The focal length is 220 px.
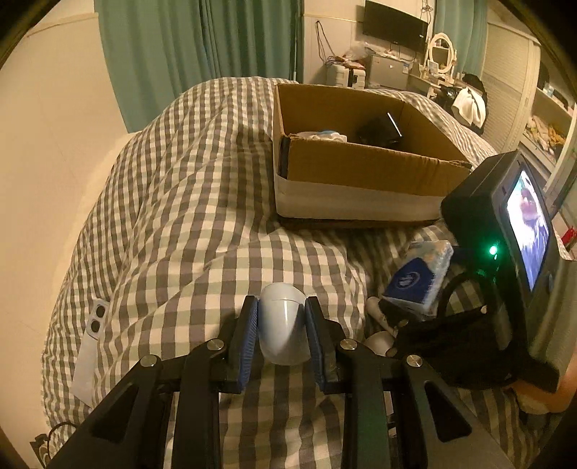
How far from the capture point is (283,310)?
11.4 cm

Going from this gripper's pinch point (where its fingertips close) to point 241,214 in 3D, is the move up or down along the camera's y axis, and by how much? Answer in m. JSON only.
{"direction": "up", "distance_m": 0.065}

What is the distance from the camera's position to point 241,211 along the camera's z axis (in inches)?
8.13

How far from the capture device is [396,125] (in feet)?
0.858

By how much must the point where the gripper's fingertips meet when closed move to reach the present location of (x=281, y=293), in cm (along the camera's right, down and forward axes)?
(0.1, -0.9, -0.9)

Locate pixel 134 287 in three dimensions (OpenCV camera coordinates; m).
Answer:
(-0.114, 0.032, 0.145)

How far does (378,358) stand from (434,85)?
2428 millimetres

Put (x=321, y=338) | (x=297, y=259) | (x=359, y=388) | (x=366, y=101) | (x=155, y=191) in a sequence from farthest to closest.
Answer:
(x=366, y=101) → (x=155, y=191) → (x=297, y=259) → (x=321, y=338) → (x=359, y=388)

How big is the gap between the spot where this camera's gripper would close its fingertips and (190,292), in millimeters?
60

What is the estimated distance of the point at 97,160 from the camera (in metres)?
0.472

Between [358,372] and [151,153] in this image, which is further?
[151,153]

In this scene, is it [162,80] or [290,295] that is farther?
[162,80]

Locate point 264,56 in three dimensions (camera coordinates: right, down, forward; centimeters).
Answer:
(-14.6, -183.4, 155.5)

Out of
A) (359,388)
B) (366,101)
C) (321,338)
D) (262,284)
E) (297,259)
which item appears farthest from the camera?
(366,101)

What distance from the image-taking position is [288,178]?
7.29 inches

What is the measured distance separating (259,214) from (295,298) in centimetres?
11.9

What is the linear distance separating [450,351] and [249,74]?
2.441 m

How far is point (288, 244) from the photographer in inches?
7.60

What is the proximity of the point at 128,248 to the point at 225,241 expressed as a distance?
122 mm

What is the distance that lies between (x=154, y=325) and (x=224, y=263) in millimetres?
67

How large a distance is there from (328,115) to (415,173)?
190mm

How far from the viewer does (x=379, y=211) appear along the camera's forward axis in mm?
221

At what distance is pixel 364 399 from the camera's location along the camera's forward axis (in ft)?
0.166

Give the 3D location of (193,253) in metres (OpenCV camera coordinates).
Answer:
(-0.067, 0.005, 0.164)

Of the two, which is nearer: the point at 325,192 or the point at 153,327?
the point at 153,327

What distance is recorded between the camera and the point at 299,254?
0.194 meters

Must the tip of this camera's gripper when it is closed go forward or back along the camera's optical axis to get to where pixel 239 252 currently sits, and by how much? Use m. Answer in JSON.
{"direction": "forward", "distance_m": 0.039}
